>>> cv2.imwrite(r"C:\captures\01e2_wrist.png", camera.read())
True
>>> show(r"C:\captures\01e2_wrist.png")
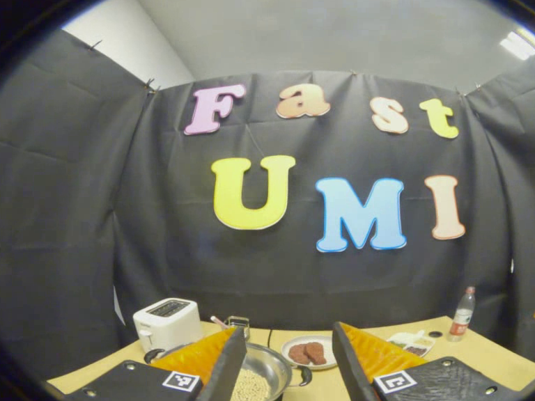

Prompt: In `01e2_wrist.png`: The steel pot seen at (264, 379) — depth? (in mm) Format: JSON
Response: {"value_mm": 354}

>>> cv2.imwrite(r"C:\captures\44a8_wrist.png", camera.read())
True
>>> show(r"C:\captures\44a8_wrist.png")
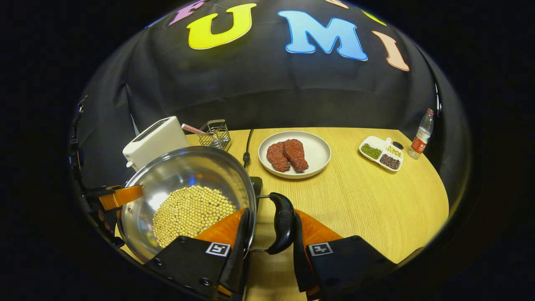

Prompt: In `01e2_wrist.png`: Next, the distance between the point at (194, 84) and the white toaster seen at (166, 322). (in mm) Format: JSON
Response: {"value_mm": 1317}

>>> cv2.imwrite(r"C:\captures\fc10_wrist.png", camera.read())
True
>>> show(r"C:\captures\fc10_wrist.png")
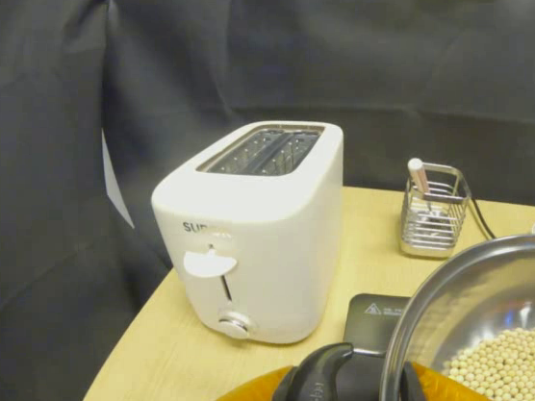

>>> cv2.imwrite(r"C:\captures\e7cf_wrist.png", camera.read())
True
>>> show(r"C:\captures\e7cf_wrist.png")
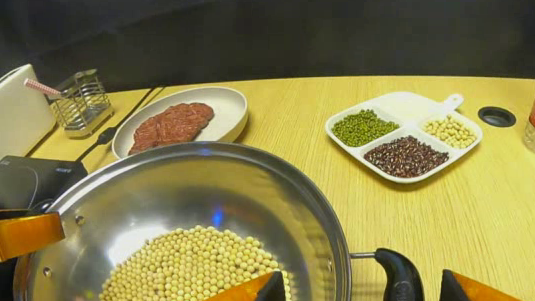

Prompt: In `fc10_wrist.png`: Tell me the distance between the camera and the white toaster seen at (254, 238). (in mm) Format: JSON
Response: {"value_mm": 212}

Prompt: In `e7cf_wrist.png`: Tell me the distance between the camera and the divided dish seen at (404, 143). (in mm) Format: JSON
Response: {"value_mm": 345}

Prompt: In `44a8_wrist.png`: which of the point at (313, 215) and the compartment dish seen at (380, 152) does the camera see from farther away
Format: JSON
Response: {"value": "compartment dish seen at (380, 152)"}

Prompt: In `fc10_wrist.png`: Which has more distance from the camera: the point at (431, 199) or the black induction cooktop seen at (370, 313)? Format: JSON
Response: {"value": "point at (431, 199)"}

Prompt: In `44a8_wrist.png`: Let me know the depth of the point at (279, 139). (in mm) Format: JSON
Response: {"value_mm": 429}

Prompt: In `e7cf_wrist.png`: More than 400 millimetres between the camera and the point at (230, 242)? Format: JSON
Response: {"value": false}

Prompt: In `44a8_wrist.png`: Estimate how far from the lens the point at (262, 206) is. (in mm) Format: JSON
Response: {"value_mm": 258}

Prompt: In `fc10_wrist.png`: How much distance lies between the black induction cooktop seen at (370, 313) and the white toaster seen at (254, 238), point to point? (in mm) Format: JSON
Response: {"value_mm": 139}

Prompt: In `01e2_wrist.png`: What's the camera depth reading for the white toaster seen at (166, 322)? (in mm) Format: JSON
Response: {"value_mm": 482}

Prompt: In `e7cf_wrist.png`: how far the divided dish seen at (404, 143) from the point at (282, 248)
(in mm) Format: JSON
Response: {"value_mm": 204}

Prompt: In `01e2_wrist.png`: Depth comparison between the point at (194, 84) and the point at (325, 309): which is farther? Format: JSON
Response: {"value": "point at (194, 84)"}

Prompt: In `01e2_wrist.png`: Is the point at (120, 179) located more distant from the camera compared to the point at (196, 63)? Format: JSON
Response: {"value": false}

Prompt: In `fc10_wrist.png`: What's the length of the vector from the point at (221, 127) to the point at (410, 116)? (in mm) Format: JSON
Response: {"value_mm": 368}

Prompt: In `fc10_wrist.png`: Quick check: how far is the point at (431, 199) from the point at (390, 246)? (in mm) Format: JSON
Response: {"value_mm": 105}

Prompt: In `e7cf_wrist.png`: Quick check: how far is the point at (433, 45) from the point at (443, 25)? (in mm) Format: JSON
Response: {"value_mm": 47}

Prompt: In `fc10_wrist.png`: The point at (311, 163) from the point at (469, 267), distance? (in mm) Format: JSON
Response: {"value_mm": 162}

